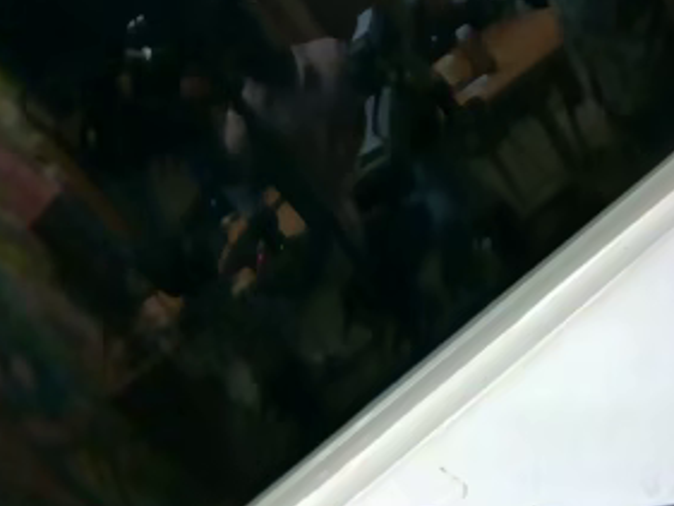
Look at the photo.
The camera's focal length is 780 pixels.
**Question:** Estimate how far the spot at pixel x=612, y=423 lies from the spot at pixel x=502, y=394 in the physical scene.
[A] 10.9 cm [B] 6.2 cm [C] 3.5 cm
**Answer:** [A] 10.9 cm

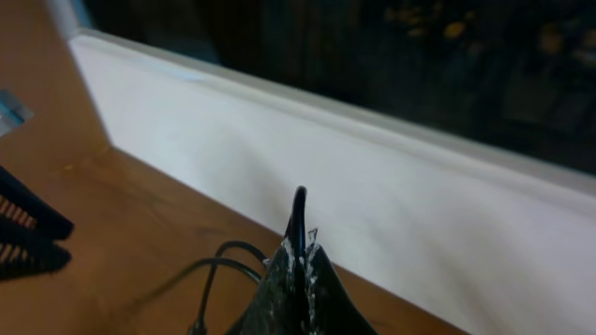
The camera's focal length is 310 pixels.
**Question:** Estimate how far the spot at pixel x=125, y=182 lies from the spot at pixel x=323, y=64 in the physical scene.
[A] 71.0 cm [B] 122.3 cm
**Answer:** [A] 71.0 cm

